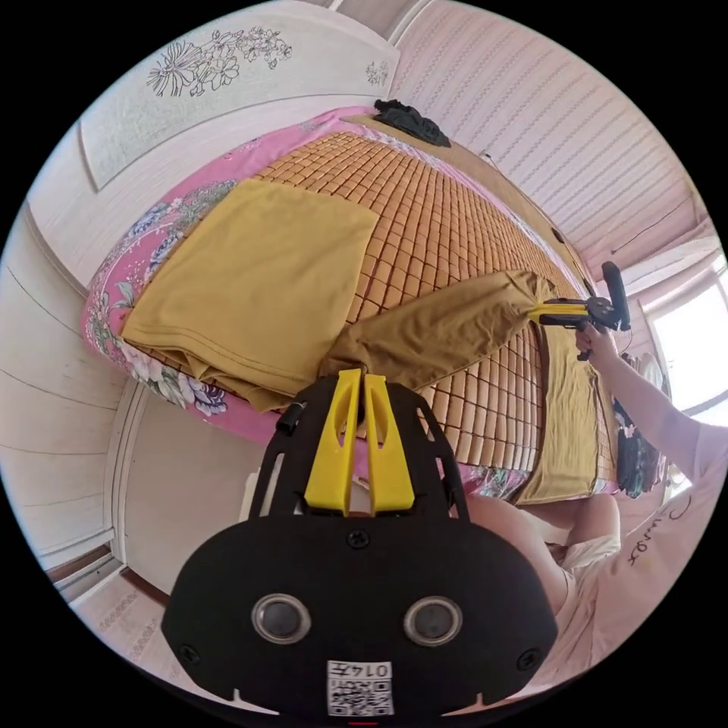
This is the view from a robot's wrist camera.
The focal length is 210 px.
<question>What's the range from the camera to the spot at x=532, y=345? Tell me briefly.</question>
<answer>From the viewpoint of this photo, the spot at x=532, y=345 is 32.3 cm away.</answer>
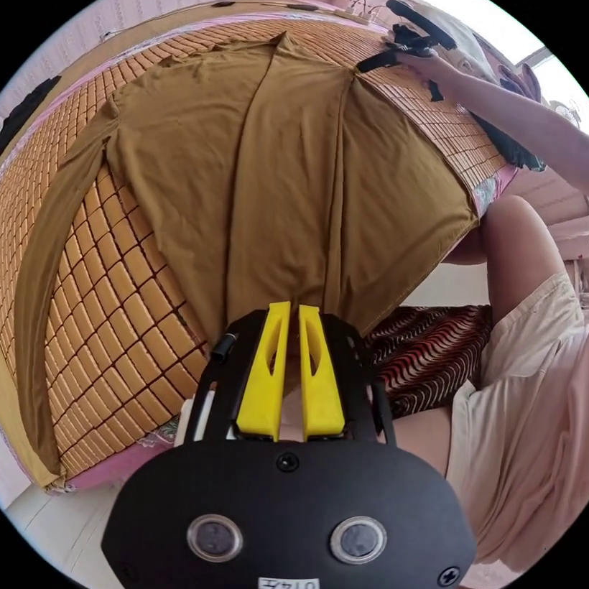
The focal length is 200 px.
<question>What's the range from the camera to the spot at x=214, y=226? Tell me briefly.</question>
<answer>From the viewpoint of this photo, the spot at x=214, y=226 is 19.4 cm away.</answer>
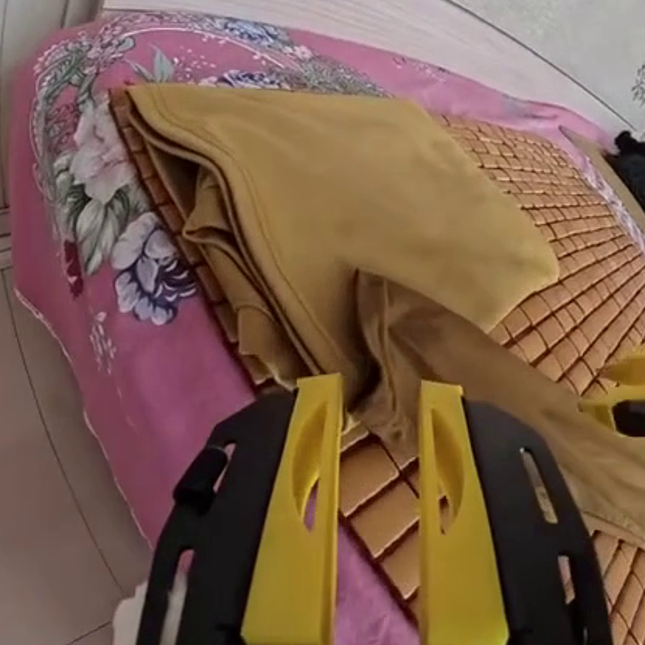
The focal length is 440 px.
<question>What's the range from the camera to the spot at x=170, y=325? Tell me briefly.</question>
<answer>From the viewpoint of this photo, the spot at x=170, y=325 is 24.4 cm away.</answer>
